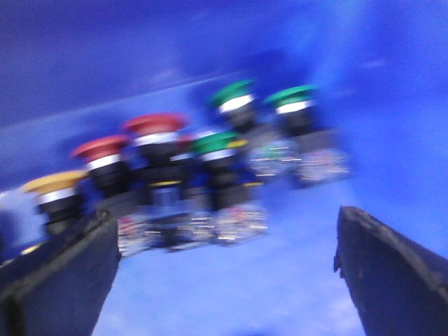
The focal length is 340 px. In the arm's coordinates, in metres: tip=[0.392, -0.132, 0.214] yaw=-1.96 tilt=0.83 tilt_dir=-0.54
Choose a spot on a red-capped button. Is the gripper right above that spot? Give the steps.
Red-capped button: at (103, 147)
Going straight down, the gripper lands at: (185, 287)
Gap right in the image ≈ -0.058 m
Gap up in the image ≈ 0.070 m
Image right, in the arm's axes = (cos(yaw), sin(yaw)) = (cos(-1.96), sin(-1.96)) = (-0.379, -0.925)
Image up, in the arm's axes = (-sin(yaw), cos(yaw)) = (0.925, -0.379)
Move = gap right × image right + gap up × image up = -0.058 × (-0.379, -0.925) + 0.070 × (0.925, -0.379) = (0.087, 0.027) m
New position = tip + move = (0.392, -0.132) + (0.087, 0.027) = (0.479, -0.105) m
Length of the move = √(0.087² + 0.027²) = 0.091 m
Lined up (within 0.02 m)? 0.091 ≥ 0.02, so no
